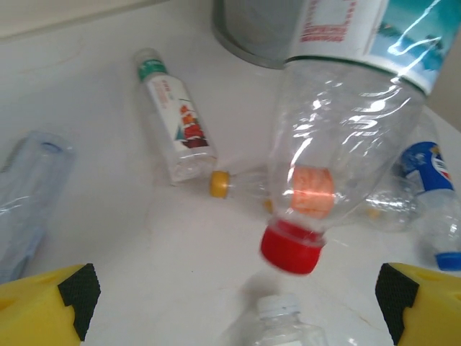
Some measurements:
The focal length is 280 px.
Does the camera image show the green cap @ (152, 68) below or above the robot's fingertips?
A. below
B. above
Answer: B
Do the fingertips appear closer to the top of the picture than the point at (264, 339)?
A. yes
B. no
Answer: A
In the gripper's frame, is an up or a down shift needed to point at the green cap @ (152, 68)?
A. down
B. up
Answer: B
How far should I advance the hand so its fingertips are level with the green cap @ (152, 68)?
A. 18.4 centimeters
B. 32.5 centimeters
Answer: B
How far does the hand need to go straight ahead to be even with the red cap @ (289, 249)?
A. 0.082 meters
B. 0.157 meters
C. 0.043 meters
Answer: C
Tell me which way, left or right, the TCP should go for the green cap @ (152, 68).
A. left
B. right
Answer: A
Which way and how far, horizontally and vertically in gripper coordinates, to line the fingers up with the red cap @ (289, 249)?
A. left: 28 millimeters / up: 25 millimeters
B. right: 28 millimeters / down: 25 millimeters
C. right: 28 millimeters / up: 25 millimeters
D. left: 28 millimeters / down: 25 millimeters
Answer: B
